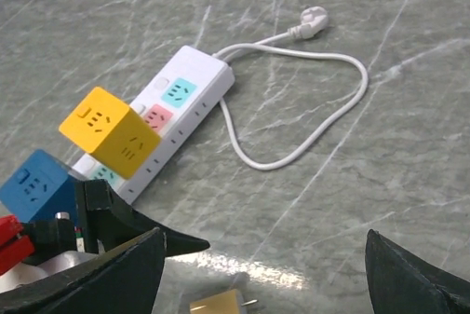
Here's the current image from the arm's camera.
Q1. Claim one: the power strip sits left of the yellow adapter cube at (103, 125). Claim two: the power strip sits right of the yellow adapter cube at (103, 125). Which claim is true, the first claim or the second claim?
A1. The second claim

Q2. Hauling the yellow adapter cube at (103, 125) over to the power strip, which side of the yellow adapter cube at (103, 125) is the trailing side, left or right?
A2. Left

